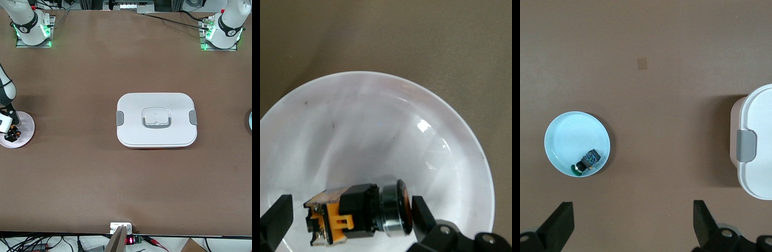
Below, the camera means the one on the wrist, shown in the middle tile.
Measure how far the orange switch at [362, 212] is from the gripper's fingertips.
1.3 in
